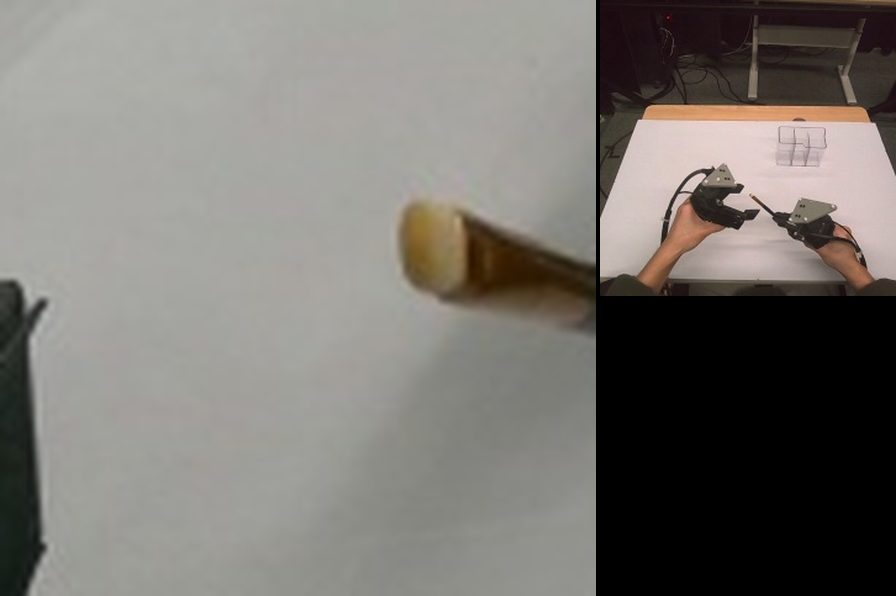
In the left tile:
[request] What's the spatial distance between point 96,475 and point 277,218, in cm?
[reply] about 7.1cm
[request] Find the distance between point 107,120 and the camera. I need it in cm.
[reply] about 28.7cm
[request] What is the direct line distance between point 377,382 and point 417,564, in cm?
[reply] about 3.9cm
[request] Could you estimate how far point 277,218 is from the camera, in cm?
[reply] about 27.4cm
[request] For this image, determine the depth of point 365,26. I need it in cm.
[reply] about 31.0cm
